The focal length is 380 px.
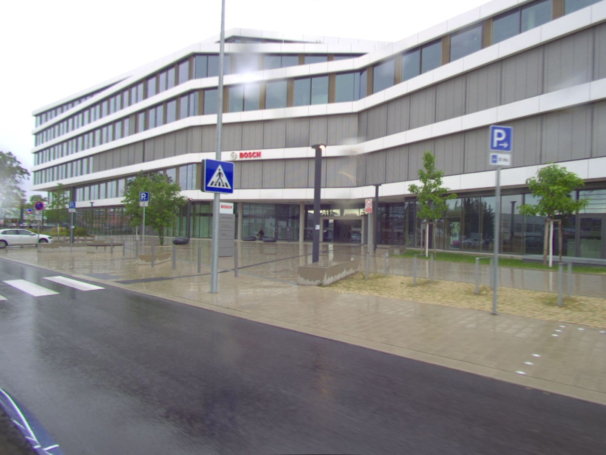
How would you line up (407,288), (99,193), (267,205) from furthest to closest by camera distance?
(99,193)
(267,205)
(407,288)

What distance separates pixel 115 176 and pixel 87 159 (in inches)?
540

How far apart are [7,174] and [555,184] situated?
7535 centimetres

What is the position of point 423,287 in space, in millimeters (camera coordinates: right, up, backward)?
(3069, -1482, -9493)

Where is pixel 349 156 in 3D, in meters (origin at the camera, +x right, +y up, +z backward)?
(4.67, 6.89, -37.83)

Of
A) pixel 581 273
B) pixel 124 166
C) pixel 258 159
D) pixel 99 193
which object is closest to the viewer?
pixel 581 273

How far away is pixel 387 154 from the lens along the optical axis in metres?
34.1

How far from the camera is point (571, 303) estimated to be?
23.5 feet

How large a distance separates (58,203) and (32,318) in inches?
1008

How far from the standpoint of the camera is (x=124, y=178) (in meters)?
59.1

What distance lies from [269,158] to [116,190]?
109 feet

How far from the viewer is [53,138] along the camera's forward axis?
8053cm

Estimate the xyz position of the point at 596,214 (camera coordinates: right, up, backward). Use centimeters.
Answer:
(1687, 70, -2096)

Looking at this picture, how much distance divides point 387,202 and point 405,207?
22.3ft

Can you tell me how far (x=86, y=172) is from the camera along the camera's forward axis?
67.7 metres

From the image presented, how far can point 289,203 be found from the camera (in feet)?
145

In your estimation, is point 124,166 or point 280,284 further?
point 124,166

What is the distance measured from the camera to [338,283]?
1049 centimetres

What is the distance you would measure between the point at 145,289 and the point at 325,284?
4.57 m

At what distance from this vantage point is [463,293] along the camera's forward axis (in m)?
8.53

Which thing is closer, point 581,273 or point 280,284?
point 280,284

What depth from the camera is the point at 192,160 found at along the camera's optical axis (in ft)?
147

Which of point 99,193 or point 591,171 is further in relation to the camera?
point 99,193
